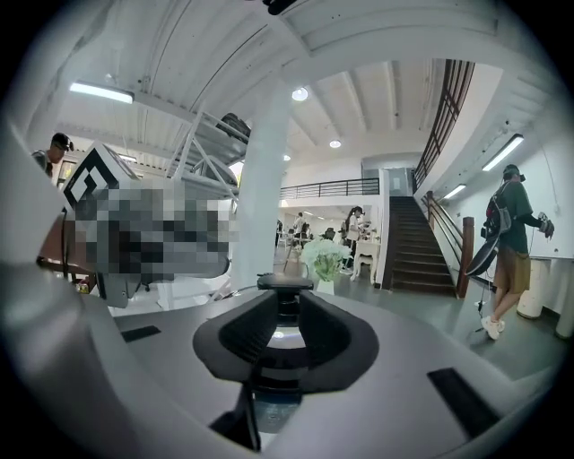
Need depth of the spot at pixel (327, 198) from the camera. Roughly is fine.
686cm from the camera.
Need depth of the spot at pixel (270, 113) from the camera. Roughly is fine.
97cm from the camera.
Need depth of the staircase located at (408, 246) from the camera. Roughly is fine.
247cm from the camera.
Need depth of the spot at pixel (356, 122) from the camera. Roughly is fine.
529cm from the camera.
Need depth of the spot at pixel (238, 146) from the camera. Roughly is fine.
114cm from the camera.
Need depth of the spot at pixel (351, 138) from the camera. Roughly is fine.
627cm from the camera.
